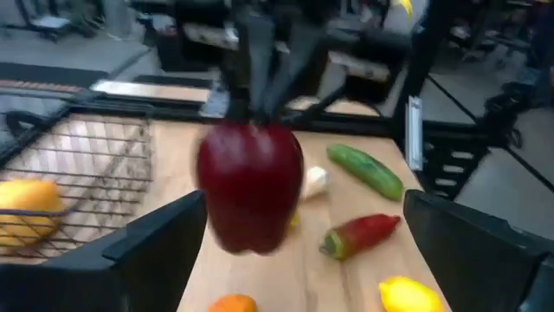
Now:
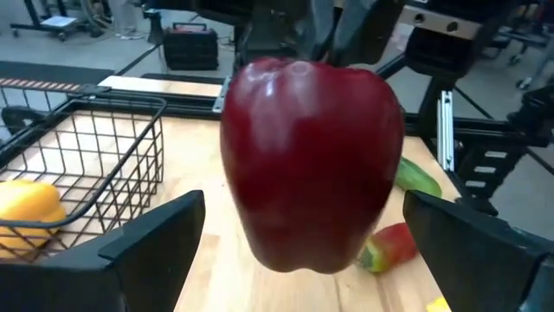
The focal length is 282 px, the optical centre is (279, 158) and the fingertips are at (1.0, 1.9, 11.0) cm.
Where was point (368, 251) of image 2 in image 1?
[332, 241]
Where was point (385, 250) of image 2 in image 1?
[348, 240]
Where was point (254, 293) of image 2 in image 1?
[232, 272]
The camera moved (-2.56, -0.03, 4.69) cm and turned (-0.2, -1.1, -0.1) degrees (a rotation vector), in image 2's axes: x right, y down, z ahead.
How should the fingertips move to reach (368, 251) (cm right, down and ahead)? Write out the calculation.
Same point in image 1: (332, 241)
Lens distortion: small
Corrected for the turn = (332, 241) rotated by (0.2, 1.1, 0.1) degrees = (337, 240)
Shift in x = 337 - 368 = -31 px
Pixels from centre = 337 - 279 = 58 px
Depth = (focal length × move right - pixels from centre × move ahead) / shift = (282 × (-2.56) - 58 × 4.69) / (-31) = (-721.92 - 272.02) / (-31) = -993.94 / (-31) = 32.1 cm
Right of the camera = (x - centre x) × depth / focal length = (368 - 279) × 32.1 / 282 = 10.1 cm
Down from the camera = (y - centre y) × depth / focal length = (251 - 158) × 32.1 / 282 = 10.6 cm
Offset = (right, down, depth) - fingertips = (10.1, 10.6, 32.1) - (1.0, 1.9, 11.0) = (9.1, 8.7, 21.1) cm
Between the fingers? no
